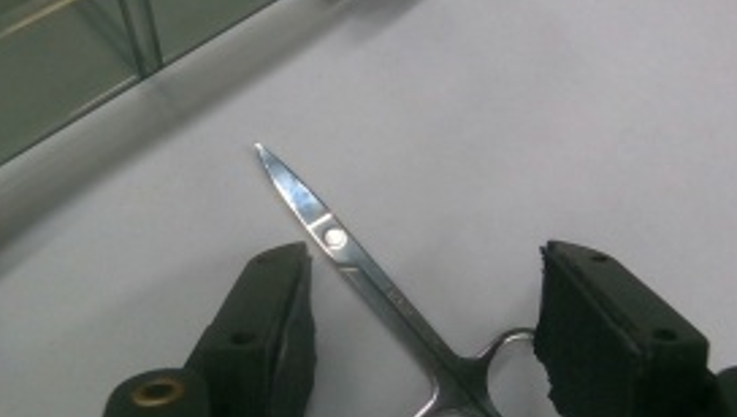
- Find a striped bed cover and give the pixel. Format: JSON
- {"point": null}
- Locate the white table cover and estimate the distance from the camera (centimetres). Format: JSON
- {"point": [719, 104], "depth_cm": 15.4}
